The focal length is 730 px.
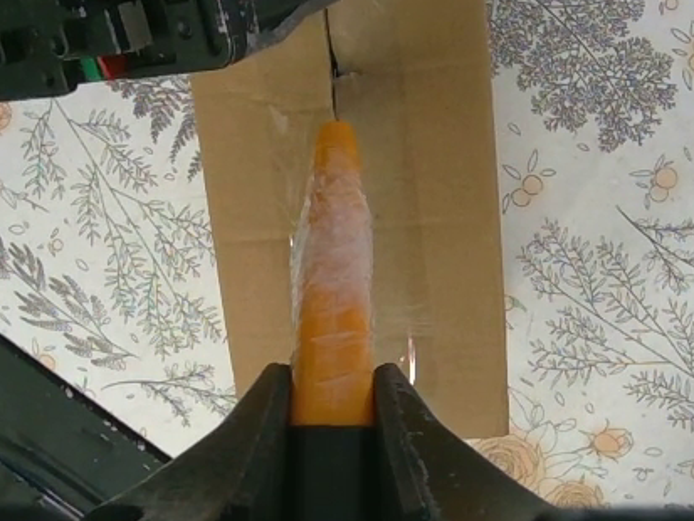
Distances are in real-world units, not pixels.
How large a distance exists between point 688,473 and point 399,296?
22.1cm

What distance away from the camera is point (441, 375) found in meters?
0.25

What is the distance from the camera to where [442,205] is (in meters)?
0.24

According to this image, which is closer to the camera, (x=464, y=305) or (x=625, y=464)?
(x=464, y=305)

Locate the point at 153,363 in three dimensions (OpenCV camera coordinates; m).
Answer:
(-0.104, 0.056, 0.388)

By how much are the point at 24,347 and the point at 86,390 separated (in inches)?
1.64

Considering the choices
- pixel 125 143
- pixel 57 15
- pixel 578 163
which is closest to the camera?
pixel 57 15

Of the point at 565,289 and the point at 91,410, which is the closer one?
the point at 565,289

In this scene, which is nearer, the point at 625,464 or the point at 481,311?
the point at 481,311

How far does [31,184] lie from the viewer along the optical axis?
0.38 m

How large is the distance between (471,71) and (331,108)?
4.5 centimetres

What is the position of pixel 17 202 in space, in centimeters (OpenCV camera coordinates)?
(-17.3, -3.0, 38.0)

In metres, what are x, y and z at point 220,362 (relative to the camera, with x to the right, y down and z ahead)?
(-0.067, 0.054, 0.383)

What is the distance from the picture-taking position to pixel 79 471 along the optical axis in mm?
405

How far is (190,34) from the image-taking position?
151mm

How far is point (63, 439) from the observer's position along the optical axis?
40.2 cm

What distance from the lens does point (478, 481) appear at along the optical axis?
3.27 inches

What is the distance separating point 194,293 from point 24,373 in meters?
0.11

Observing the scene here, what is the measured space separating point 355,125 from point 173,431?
0.23 metres

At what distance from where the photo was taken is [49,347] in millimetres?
393

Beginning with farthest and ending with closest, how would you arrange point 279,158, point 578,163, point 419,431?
point 578,163
point 279,158
point 419,431

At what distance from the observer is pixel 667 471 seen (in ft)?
1.21
